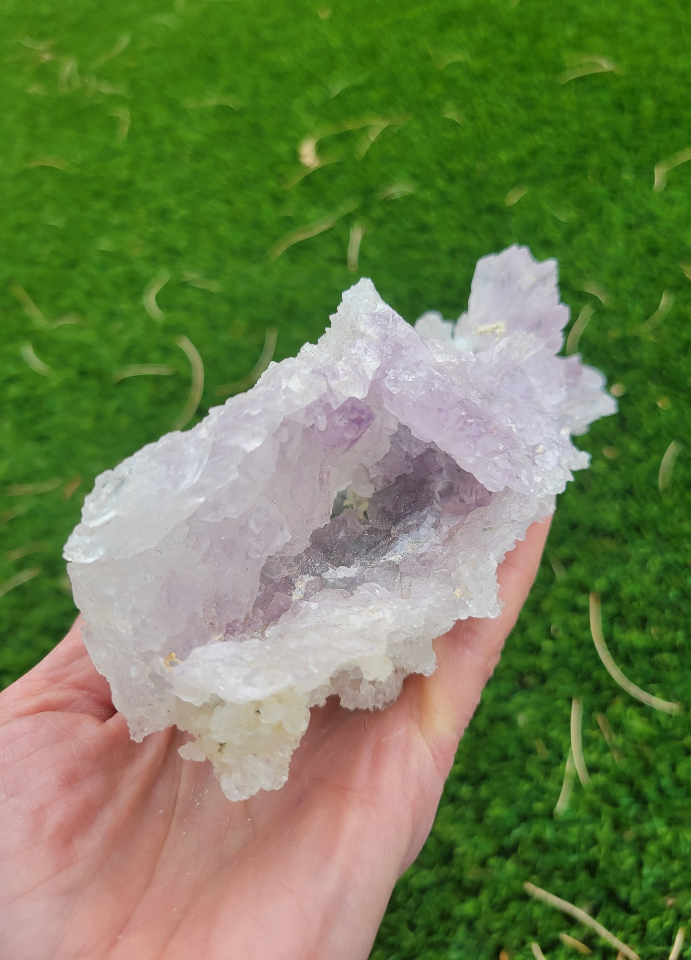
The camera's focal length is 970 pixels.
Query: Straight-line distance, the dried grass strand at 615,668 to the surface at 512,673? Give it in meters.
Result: about 0.044 meters
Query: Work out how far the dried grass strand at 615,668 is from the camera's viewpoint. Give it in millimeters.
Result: about 418 millimeters
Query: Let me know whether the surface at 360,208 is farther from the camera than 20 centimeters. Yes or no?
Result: yes
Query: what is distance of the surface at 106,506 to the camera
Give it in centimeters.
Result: about 27.6 centimeters
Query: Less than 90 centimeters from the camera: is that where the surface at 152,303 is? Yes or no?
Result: yes
